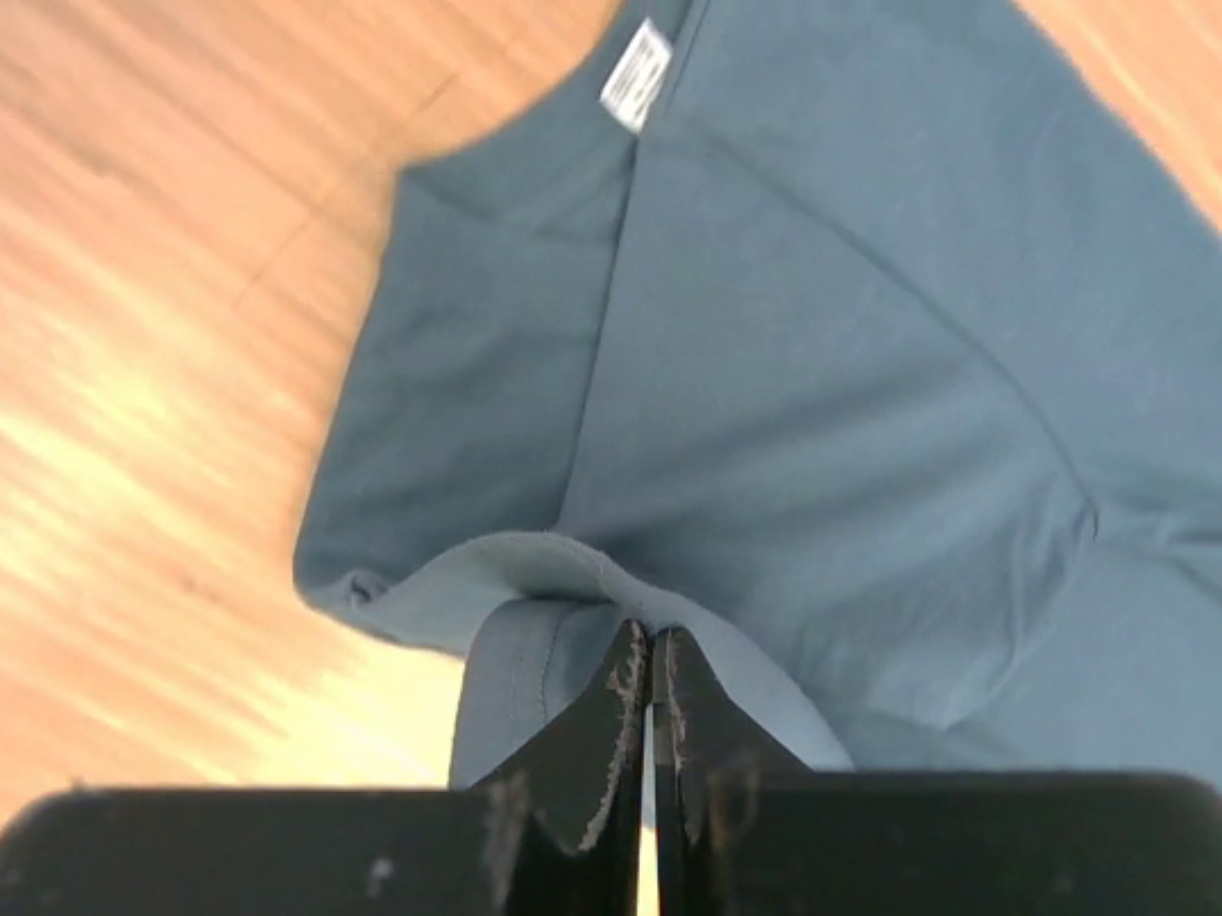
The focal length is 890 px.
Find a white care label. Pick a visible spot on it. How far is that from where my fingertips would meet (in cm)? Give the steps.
Where the fingertips would meet: at (655, 651), depth ≈ 14.9 cm
White care label: at (635, 82), depth ≈ 27.7 cm
Forward = object depth − fingertip depth = 27.7 − 14.9 = 12.8 cm
Right of the fingertips ≈ -0.9 cm
Down from the fingertips ≈ -16.2 cm
Straight-line distance = √(forward² + right² + down²) = √(12.8² + (-0.9)² + (-16.2)²) = 20.7 cm
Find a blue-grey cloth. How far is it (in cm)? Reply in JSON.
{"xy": [862, 372], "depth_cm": 31.1}
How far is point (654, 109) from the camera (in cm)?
27.7
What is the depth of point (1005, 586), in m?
0.34
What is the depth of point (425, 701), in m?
0.30
